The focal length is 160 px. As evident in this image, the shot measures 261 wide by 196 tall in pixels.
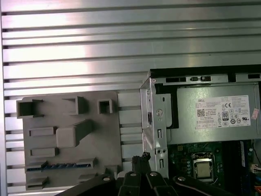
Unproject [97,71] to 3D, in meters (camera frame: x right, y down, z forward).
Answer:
(-0.076, -0.067, 0.378)

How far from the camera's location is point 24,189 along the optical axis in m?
0.366

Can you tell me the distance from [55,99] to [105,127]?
132 mm

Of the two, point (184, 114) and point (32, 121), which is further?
point (32, 121)

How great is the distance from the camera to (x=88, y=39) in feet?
1.244

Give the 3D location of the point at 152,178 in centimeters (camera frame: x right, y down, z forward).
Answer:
(1.5, 5.2, 10.8)

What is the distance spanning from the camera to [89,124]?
1.164ft

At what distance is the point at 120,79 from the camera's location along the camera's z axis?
0.378m

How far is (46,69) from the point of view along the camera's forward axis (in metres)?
0.377

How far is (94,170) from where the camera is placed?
1.192ft

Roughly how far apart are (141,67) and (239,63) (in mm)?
240

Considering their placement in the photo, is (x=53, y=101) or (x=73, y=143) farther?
(x=53, y=101)

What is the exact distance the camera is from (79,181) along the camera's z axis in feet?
1.129

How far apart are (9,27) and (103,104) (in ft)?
0.957

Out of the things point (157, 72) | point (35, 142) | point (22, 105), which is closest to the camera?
point (157, 72)

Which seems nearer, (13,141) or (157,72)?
(157,72)

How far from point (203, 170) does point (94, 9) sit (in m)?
0.445

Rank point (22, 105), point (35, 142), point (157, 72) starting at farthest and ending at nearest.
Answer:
point (35, 142) → point (22, 105) → point (157, 72)

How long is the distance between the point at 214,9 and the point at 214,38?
7.0cm

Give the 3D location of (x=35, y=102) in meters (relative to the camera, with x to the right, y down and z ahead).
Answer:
(-0.214, 0.005, 0.361)

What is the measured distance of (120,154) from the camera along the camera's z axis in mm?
367

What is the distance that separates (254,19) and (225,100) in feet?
1.019

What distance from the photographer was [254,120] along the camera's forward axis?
0.222 meters
